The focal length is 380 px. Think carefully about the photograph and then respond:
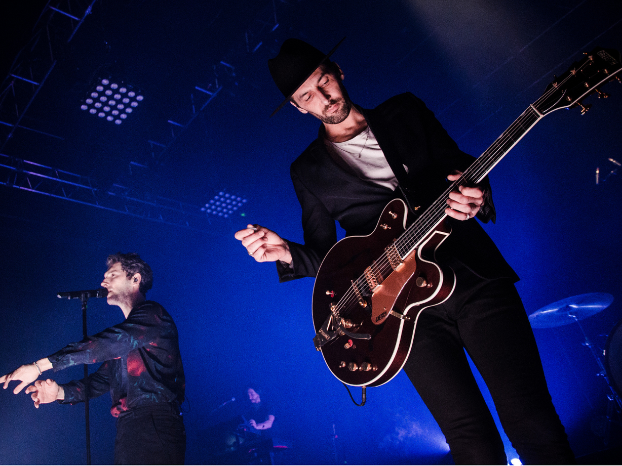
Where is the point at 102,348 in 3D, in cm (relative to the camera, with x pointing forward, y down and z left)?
(329, 100, 180)

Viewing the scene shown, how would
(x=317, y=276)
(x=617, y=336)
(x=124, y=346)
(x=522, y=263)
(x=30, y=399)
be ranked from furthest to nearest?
(x=522, y=263)
(x=30, y=399)
(x=617, y=336)
(x=124, y=346)
(x=317, y=276)

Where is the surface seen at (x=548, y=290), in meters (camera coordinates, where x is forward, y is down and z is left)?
(6.95, 1.04, -4.26)

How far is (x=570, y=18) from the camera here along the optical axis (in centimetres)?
617

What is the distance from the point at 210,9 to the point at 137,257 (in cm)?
387

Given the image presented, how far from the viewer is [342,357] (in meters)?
1.94

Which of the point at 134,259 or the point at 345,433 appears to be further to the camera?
the point at 345,433

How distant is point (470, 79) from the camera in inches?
278

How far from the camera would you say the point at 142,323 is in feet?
11.7

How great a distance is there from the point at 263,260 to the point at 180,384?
2.21 meters

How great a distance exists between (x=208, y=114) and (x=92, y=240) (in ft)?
12.9

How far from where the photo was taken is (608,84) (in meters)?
6.82

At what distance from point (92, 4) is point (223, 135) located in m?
3.07

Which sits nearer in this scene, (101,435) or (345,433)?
(101,435)

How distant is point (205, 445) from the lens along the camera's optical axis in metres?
7.33

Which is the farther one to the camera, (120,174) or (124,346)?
(120,174)

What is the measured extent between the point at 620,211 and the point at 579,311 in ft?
7.66

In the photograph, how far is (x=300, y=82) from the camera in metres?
2.21

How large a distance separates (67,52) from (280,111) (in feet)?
12.0

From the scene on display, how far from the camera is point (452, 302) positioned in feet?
5.63

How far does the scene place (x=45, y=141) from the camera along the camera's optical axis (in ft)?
22.1

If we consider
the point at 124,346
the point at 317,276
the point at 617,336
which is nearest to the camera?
the point at 317,276

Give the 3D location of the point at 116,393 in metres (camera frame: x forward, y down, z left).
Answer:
(3.48, 1.47, 1.77)
